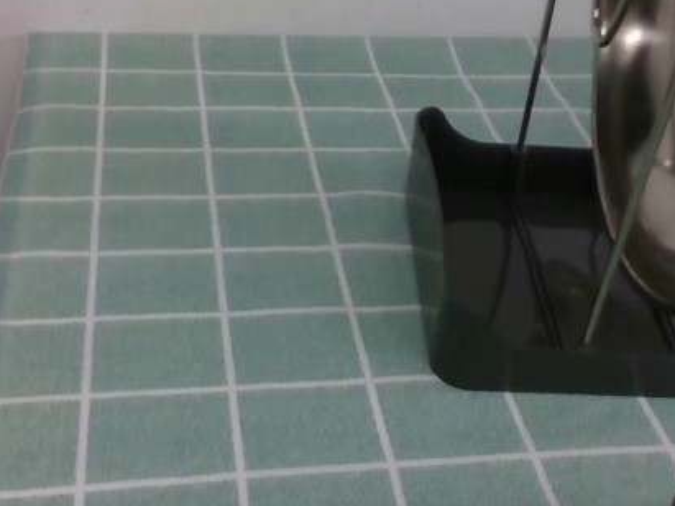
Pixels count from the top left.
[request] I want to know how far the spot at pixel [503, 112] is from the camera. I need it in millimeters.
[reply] It's roughly 565 millimeters from the lens.
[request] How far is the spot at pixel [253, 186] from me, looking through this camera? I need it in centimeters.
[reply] I'd estimate 48.0 centimeters.
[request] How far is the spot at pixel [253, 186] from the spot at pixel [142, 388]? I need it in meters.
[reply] Roughly 0.150 meters in a straight line.
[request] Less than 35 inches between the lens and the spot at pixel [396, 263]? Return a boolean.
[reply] true
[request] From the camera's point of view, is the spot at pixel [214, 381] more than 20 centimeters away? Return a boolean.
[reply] true
